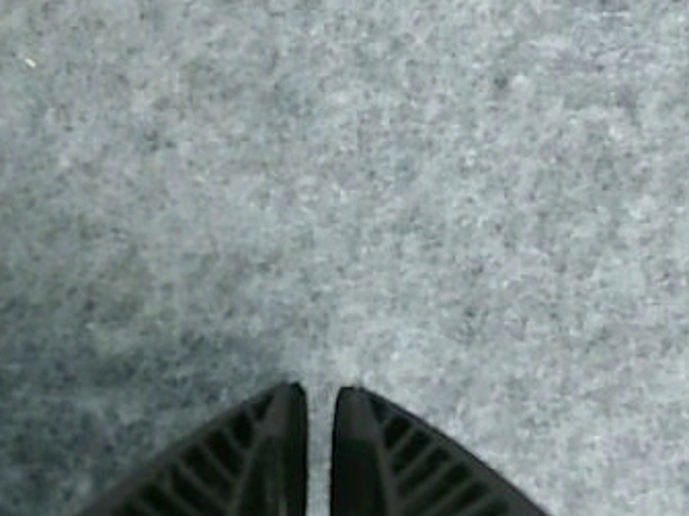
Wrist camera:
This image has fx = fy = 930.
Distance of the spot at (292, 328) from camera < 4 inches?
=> No.
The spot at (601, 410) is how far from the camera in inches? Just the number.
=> 6.2
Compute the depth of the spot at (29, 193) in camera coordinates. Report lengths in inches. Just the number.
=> 6.2
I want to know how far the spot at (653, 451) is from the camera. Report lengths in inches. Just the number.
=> 6.2
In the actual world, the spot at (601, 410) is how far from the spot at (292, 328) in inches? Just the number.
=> 2.1
